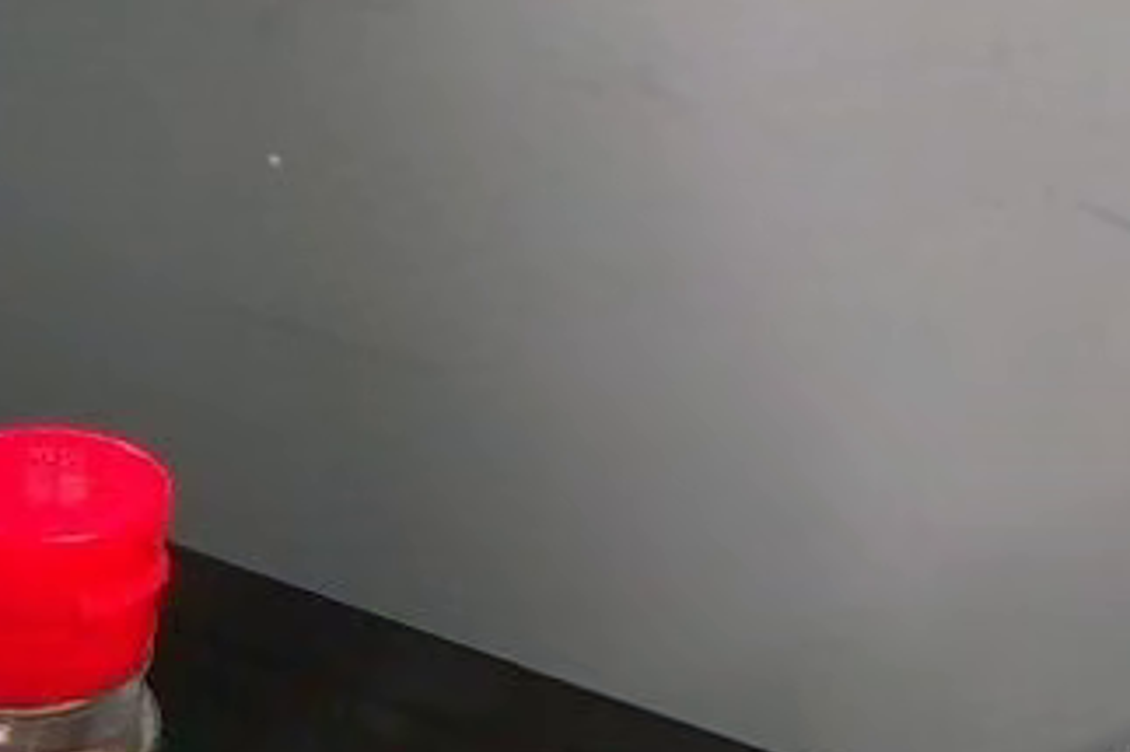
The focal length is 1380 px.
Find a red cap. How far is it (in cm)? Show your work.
Location: (36, 522)
Opposite edges: (27, 703), (45, 428)
Span in the image = sqrt((45 - 27)^2 + (703 - 428)^2) = 276 px
Physical span ≈ 3.4 cm
Depth = focal length * physical span / span in the image = 1380 * 3.4 / 276 = 17.0 cm
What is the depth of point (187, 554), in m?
0.45
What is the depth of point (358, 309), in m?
0.74
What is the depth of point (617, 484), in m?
0.74
